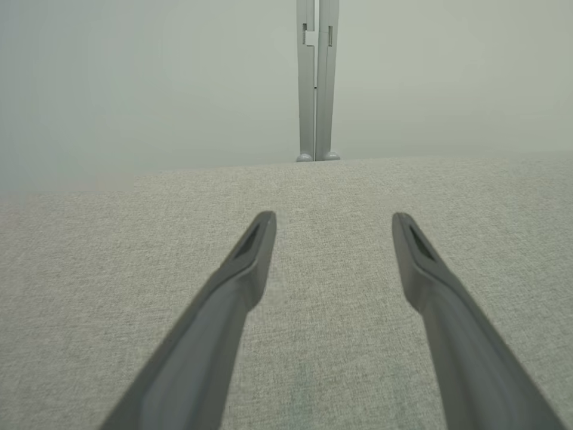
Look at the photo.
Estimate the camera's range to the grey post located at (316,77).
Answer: roughly 58.5 cm
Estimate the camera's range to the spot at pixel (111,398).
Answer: roughly 15.5 cm
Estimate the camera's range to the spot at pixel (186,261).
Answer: roughly 22.6 cm
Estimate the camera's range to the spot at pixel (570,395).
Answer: roughly 13.1 cm
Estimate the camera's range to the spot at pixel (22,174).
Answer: roughly 67.4 cm
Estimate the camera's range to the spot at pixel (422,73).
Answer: roughly 58.3 cm
